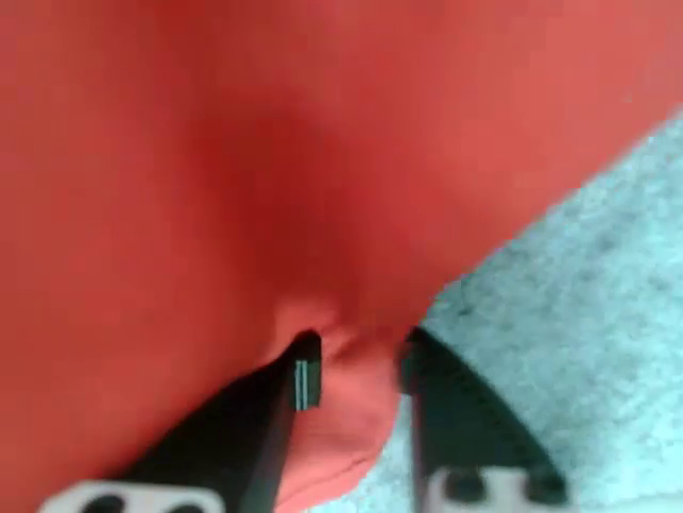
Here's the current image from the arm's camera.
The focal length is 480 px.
Question: Which sits closer to the camera, the spot at (430, 444) or the spot at (287, 358), in this frame?
Answer: spot at (430, 444)

Question: I'd like to know the distance between the spot at (634, 428) and the spot at (287, 358). Report lengths in centimeters.
Answer: 13.5

Question: More than 6 cm between the camera and the spot at (111, 492)? Write 1 for yes and 0 for no.
Answer: 1

Question: Which is the more distant of the spot at (634, 428) and the spot at (180, 495)?
Answer: spot at (634, 428)

Question: Range to the spot at (236, 438) (centimeters)?
Answer: 9.1

Question: What is the direct line distance between the spot at (184, 476) and the spot at (236, 438) (centimeters)?
Answer: 1.2

